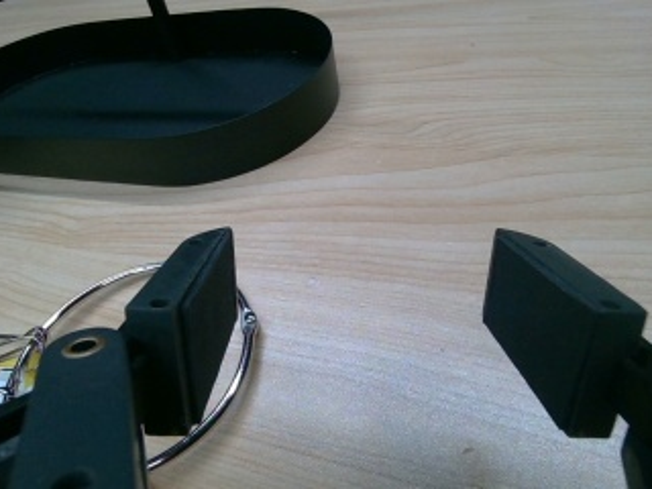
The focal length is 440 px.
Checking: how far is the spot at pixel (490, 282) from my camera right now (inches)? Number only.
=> 3.9
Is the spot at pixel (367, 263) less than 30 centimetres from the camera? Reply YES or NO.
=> YES
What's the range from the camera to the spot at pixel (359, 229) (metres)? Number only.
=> 0.186
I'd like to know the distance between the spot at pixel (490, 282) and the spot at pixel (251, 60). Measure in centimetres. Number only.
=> 27.6
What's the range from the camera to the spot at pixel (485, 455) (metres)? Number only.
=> 0.118
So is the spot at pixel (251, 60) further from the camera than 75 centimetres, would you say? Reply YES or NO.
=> NO
